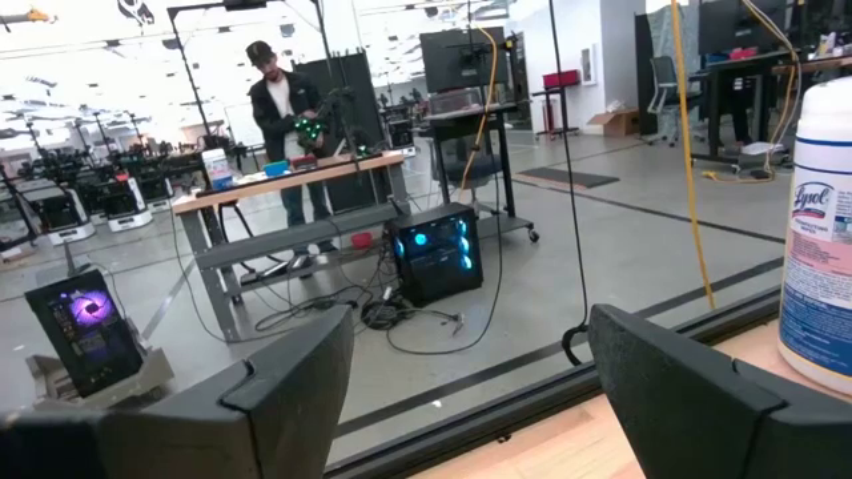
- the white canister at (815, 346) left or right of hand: right
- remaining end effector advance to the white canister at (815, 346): 4 centimetres
